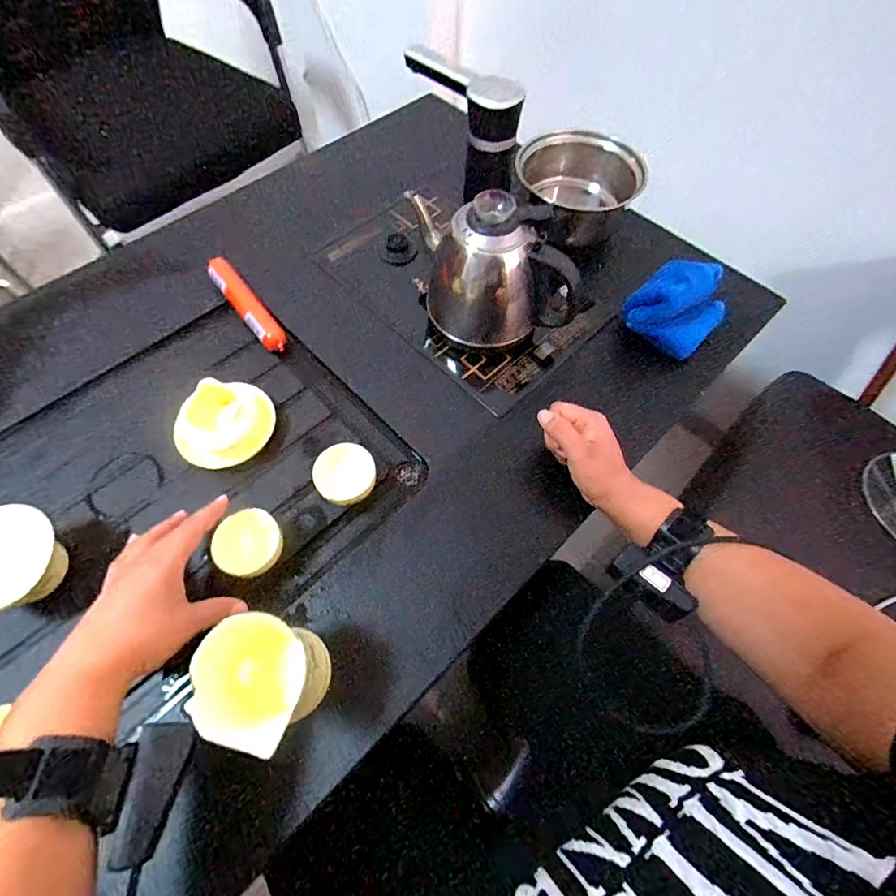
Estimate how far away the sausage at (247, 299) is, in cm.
58.3
